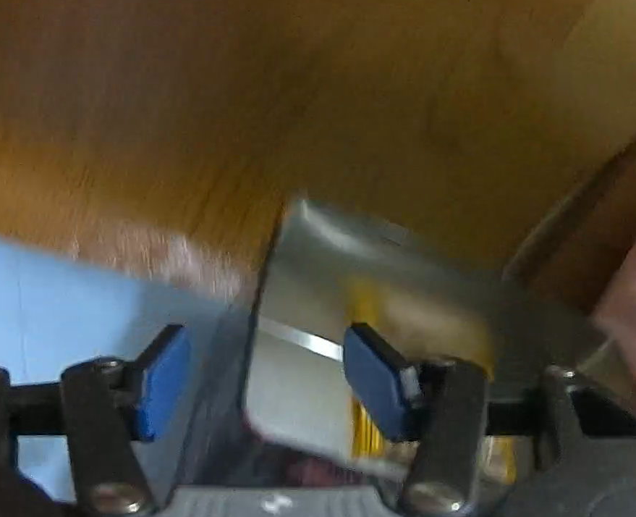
Input: Next, the distance between pixel (344, 74) and pixel (553, 132). In cm, please.
Output: 12.0 centimetres
Input: depth of pixel (565, 397)
In cm, please.
Output: 8.7 centimetres
Input: What's the depth to pixel (212, 131), in cm?
Output: 24.2 centimetres
Input: How far from the camera would you say pixel (125, 204) is, in cm?
Output: 25.9 centimetres
Input: Work out how far pixel (3, 463) is from pixel (212, 131). In cm, please.
Output: 20.1 centimetres
Input: For pixel (3, 463) and pixel (553, 132), which is farther from the camera?
Output: Pixel (553, 132)
Input: How far apart, point to point, are pixel (52, 430) and pixel (565, 397), in cm?
Output: 9.0 centimetres
Input: Estimate the camera's range to pixel (344, 74). In cm, please.
Output: 22.8 centimetres
